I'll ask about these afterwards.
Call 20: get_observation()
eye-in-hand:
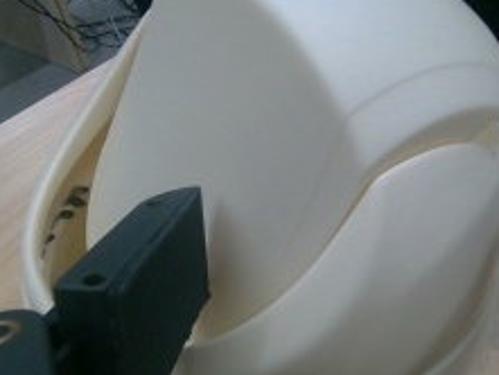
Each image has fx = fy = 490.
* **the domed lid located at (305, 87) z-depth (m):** 0.092
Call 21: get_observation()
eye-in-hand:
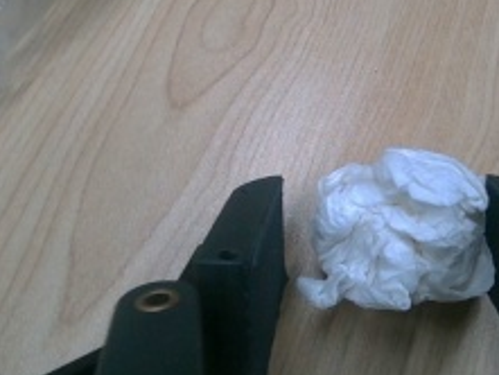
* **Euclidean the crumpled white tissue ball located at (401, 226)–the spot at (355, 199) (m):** 0.010
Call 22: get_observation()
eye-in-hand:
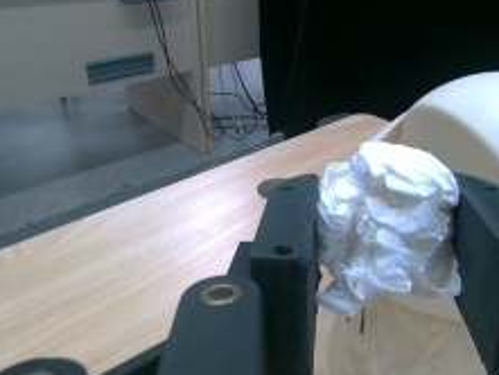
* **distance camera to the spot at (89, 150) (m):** 1.998
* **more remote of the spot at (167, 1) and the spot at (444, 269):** spot at (167, 1)
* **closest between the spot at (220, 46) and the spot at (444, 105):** spot at (444, 105)
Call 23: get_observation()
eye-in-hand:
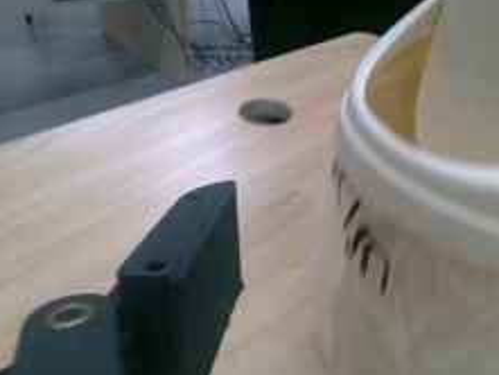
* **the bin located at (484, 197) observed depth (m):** 0.130
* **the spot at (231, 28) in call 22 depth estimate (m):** 1.807
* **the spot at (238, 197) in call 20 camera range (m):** 0.095
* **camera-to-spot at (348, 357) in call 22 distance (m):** 0.251
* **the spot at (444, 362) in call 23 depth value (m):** 0.165
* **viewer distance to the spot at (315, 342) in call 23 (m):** 0.267
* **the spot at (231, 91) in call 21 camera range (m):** 0.137
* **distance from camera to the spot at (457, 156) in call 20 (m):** 0.091
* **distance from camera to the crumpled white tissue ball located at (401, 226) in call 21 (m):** 0.087
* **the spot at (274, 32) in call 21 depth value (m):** 0.144
